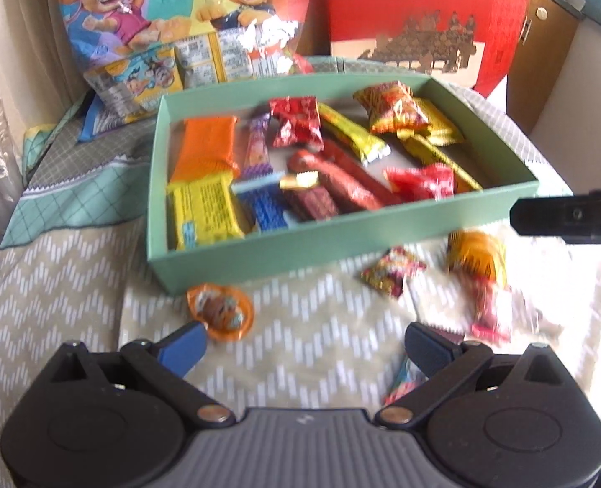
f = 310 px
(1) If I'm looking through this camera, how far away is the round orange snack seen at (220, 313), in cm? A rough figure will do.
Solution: Somewhere near 21 cm.
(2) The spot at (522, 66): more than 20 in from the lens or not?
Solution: yes
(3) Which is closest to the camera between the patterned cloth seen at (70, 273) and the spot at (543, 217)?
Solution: It looks like the spot at (543, 217) is nearer.
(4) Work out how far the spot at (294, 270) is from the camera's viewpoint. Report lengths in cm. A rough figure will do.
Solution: 25 cm, roughly.
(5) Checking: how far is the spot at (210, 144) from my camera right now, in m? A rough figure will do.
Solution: The camera is 0.31 m from the spot at (210, 144).
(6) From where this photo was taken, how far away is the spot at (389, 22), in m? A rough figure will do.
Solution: Roughly 0.43 m from the viewpoint.
